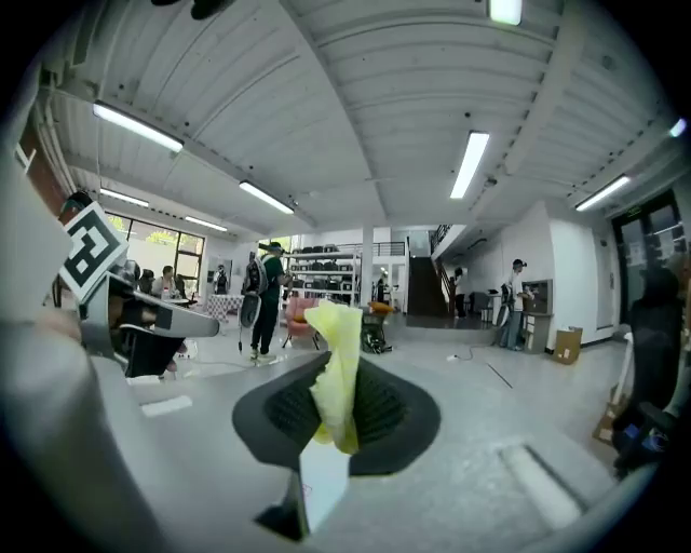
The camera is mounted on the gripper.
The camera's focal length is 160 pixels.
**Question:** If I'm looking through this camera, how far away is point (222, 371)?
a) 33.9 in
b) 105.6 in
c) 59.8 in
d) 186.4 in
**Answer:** c

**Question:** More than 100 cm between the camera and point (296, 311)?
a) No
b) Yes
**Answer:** b

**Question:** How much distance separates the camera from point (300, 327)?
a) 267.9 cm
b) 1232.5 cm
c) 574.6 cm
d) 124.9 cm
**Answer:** a

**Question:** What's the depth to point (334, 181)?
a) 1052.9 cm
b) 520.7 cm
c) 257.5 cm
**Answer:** c

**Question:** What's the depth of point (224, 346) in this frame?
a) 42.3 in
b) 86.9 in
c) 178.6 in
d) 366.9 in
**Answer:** b

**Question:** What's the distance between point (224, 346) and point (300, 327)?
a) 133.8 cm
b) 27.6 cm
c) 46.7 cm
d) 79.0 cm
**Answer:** a

